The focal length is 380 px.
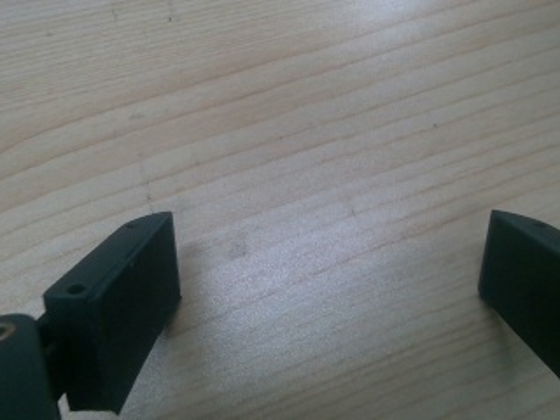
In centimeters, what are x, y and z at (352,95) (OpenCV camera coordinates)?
(2.5, -3.9, 13.0)

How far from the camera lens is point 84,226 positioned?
0.113 m

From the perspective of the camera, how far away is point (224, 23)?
0.142 meters

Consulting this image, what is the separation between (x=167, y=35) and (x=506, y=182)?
127 mm

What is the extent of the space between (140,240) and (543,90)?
0.140 meters

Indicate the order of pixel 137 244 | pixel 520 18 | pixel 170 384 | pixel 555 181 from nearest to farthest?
pixel 137 244
pixel 170 384
pixel 555 181
pixel 520 18

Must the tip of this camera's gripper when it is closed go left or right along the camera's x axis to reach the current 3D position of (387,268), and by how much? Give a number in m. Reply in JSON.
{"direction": "right", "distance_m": 0.018}

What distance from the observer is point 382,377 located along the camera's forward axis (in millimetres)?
97

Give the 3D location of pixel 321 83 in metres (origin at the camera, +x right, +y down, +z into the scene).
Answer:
(0.014, -0.044, 0.131)

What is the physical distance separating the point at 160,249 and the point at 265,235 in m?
0.036

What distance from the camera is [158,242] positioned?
0.266ft

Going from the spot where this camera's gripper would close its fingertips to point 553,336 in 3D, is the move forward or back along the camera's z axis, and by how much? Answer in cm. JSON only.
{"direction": "back", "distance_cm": 4.2}

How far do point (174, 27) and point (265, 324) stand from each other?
0.112 metres

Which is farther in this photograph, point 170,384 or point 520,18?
point 520,18

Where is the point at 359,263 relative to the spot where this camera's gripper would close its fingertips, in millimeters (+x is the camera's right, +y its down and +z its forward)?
(10, 8, -5)

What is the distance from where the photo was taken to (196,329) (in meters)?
0.102

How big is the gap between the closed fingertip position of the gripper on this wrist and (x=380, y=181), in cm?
2.6

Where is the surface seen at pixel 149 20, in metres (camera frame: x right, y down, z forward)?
(-0.049, -0.071, 0.143)

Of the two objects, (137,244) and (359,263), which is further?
(359,263)

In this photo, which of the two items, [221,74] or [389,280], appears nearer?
[389,280]

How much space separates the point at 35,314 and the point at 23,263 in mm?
16

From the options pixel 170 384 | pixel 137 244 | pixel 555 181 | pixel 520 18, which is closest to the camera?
pixel 137 244

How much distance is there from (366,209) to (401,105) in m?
0.041

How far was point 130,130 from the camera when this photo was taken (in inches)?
4.92

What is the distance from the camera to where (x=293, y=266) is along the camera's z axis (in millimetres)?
108

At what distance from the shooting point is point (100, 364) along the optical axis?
0.062 metres

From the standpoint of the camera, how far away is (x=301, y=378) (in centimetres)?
9.7
